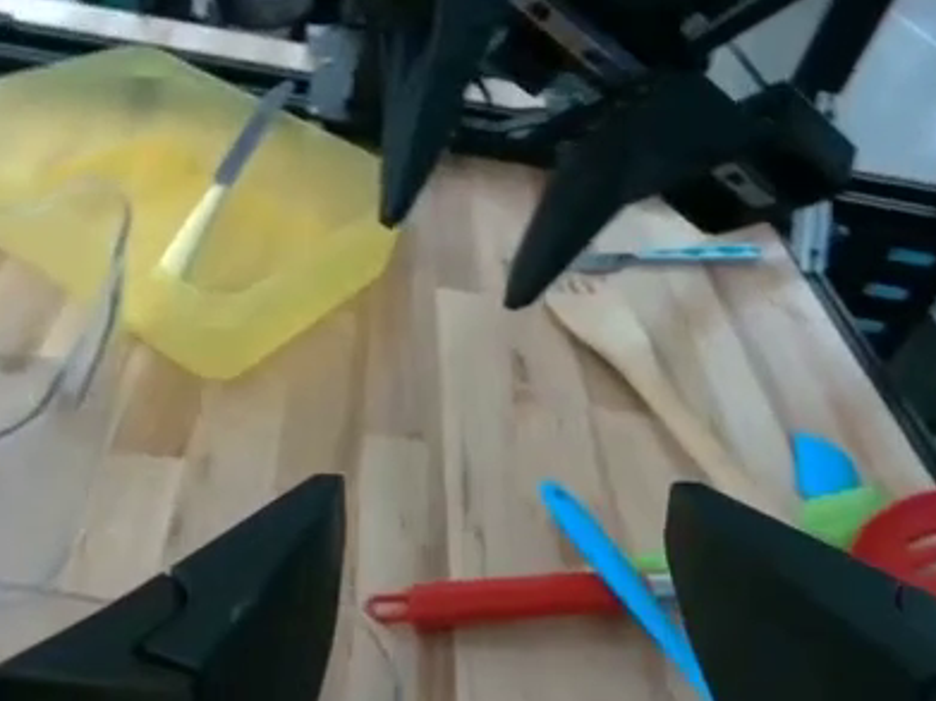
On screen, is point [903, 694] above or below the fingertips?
below

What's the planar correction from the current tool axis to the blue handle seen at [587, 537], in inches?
2.4 inches right, then 5.2 inches down

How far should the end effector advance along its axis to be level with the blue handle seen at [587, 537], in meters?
0.223 meters

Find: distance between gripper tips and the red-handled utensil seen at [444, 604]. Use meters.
0.247 meters

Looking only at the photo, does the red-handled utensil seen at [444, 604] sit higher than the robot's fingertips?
no

